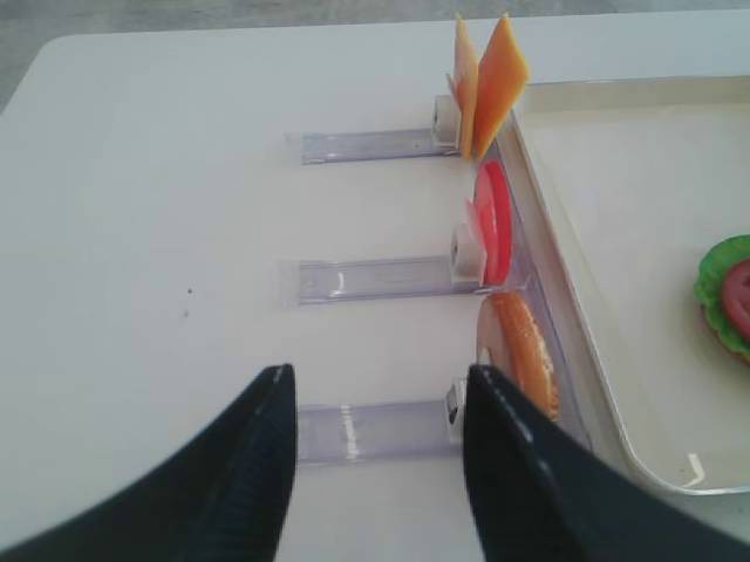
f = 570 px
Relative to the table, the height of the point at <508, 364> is 9 cm.
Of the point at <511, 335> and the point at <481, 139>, the point at <481, 139> is lower.
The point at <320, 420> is 0 cm above the table.
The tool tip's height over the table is 21 cm.
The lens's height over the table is 33 cm.
